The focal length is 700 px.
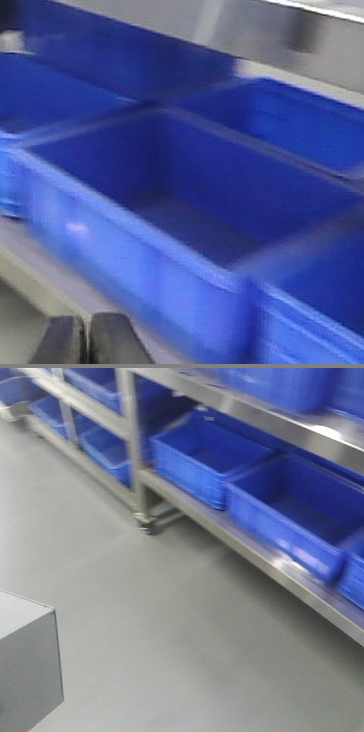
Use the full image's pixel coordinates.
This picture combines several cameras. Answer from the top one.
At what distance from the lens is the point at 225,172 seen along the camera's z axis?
123.1 cm

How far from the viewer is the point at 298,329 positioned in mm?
804

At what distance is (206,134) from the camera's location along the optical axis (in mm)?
1231

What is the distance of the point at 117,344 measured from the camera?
0.10 metres

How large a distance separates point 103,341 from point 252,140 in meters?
1.09

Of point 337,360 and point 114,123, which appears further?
point 114,123

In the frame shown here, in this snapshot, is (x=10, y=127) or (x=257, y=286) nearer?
(x=257, y=286)

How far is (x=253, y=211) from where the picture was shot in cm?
121.0

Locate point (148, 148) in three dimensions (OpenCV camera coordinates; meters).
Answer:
(-0.062, -0.062, 1.322)

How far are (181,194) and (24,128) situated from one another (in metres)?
0.47

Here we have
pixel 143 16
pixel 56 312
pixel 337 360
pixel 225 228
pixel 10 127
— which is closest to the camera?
pixel 143 16

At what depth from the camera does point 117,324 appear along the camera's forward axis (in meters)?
0.11

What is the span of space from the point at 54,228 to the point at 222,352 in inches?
13.44

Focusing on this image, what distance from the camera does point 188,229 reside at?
4.101ft

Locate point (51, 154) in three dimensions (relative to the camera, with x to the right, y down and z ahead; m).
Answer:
(-0.219, -0.047, 1.177)

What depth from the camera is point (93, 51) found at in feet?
4.76

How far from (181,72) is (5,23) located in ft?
1.79
